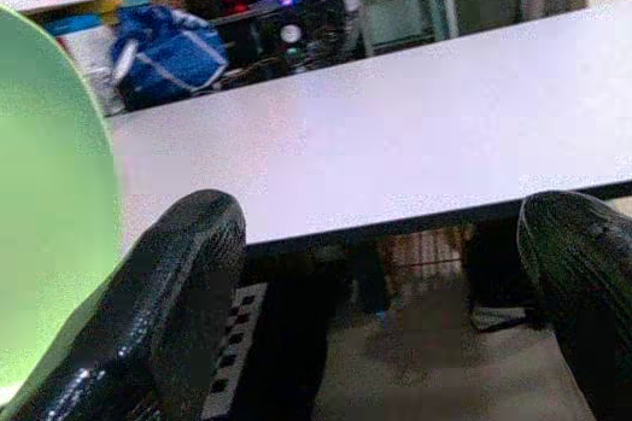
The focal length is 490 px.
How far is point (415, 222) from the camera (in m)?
0.377
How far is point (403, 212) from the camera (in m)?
0.384
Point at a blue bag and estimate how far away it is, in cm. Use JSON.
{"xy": [169, 57], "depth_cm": 116.4}
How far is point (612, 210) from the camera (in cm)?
8.2
